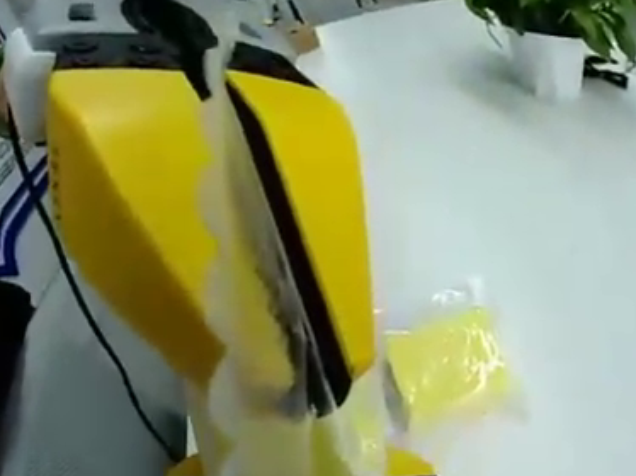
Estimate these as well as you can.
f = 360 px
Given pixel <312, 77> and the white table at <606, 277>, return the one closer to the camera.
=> The white table at <606, 277>
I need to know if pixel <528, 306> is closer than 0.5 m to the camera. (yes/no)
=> Yes
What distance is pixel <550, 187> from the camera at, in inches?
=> 15.0 in
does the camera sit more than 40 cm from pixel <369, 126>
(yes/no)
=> Yes
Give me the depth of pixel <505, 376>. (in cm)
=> 22.0 cm
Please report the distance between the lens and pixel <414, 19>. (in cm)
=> 118.2 cm
